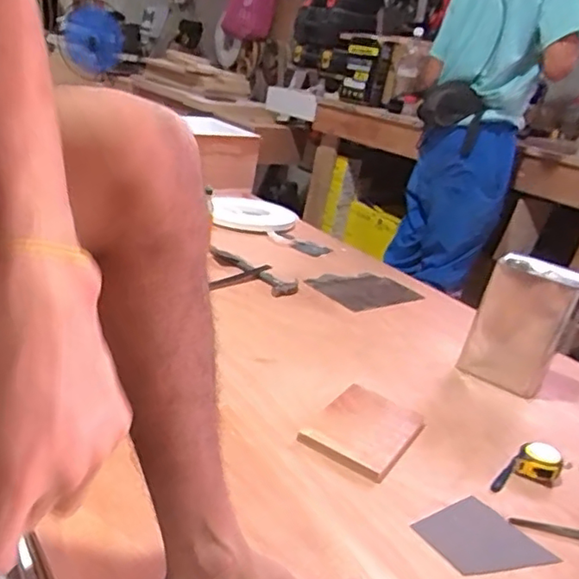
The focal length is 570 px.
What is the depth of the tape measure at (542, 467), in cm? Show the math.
Opposite edges: (517, 454), (562, 471)
Physical size ≈ 7.7 cm
Apparent size = √((562 − 517)² + (471 − 454)²) = 48 px
Distance from the camera = focal length × physical size ÷ apparent size = 570 × 7.7 ÷ 48 = 91.4 cm
